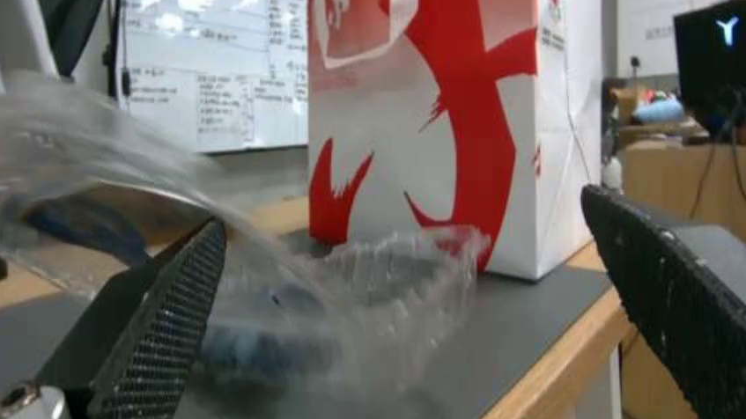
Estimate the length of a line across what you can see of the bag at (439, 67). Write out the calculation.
Physical span ≈ 32.5 cm
Opposite edges: (308, 67), (601, 67)
Span in pixels = 601 − 308 = 293 px
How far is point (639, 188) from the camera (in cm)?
147.0
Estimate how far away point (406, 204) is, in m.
0.430
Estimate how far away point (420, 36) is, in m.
0.395
